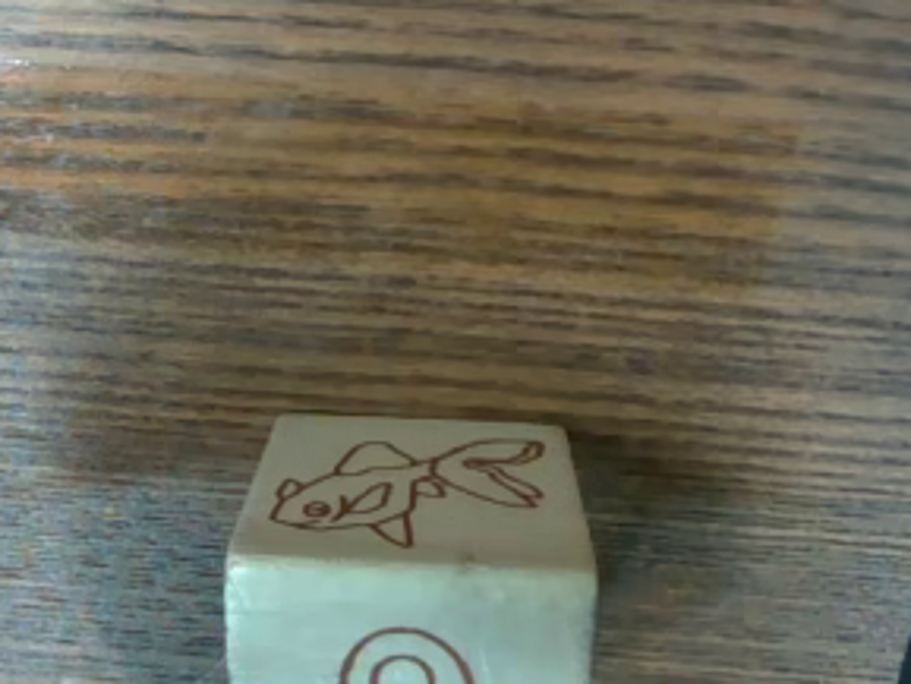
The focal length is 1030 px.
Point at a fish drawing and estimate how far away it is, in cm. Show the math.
Pixel: (376, 483)
Opposite edges: (278, 497), (536, 491)
Apparent size = sqrt((536 - 278)^2 + (497 - 491)^2) = 258 px
Real size: about 2.4 cm
Depth = focal length * real size / apparent size = 1030 * 2.4 / 258 = 9.6 cm
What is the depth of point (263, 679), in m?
0.085
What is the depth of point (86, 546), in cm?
11.7
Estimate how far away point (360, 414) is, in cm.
11.1
